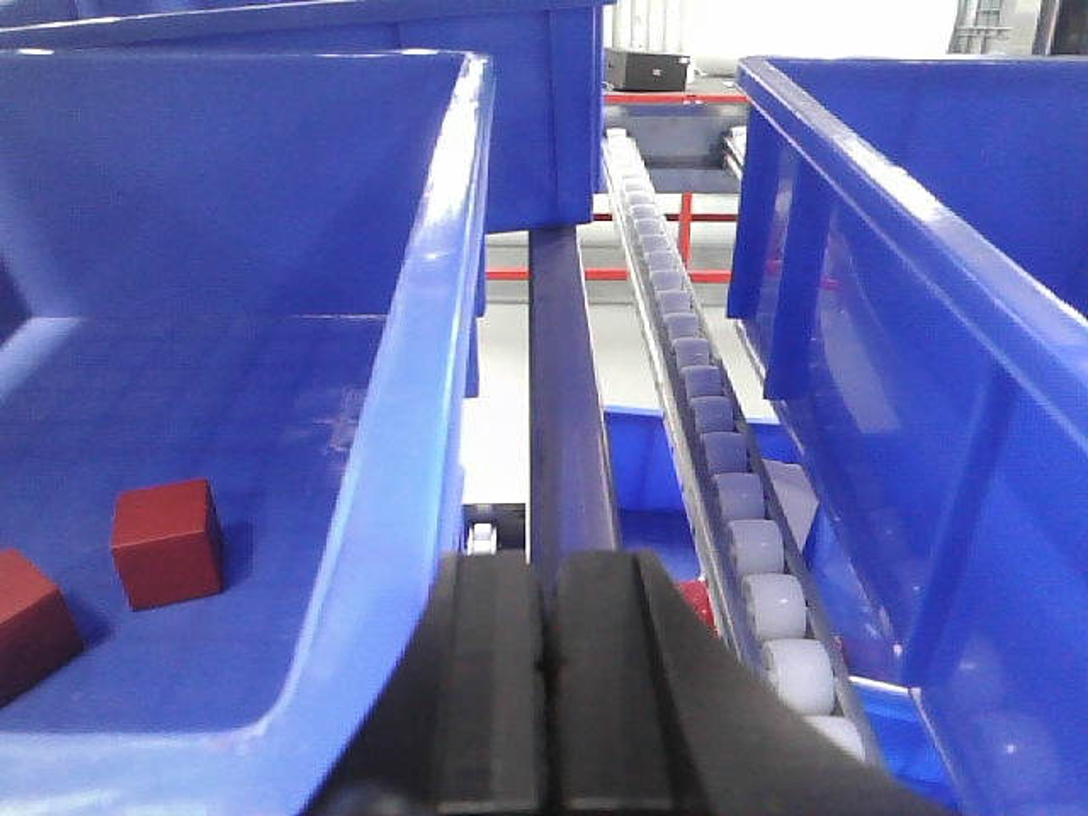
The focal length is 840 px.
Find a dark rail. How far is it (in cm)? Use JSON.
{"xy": [565, 410], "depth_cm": 44.6}
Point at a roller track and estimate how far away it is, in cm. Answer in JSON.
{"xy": [723, 461], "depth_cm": 45.9}
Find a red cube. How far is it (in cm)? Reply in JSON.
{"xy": [167, 541], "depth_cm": 32.9}
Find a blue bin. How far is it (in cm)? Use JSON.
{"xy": [400, 427], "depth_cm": 16.3}
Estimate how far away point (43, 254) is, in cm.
53.1
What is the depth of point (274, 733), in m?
0.111
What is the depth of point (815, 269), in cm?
42.3
